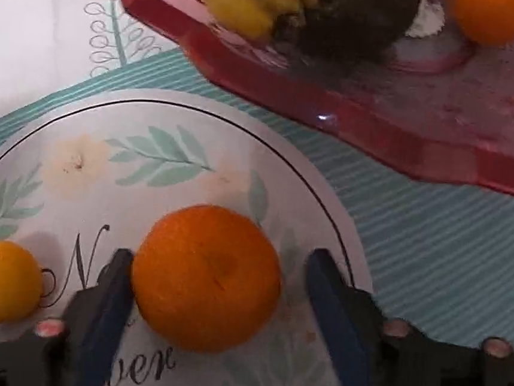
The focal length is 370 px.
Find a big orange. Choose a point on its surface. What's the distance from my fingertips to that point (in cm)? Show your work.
Where the fingertips would meet: at (224, 261), depth: about 12.9 cm
Big orange: at (205, 273), depth: about 9.4 cm
Ahead = object depth - fingertip depth = 9.4 - 12.9 = -3.5 cm
Right of the fingertips: about -0.5 cm
Down from the fingertips: about -0.6 cm
Straight-line distance = sqrt(ahead^2 + right^2 + down^2) = sqrt((-3.5)^2 + (-0.5)^2 + (-0.6)^2) = 3.6 cm
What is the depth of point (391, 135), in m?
0.068
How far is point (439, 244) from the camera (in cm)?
12.2
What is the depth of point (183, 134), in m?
0.156
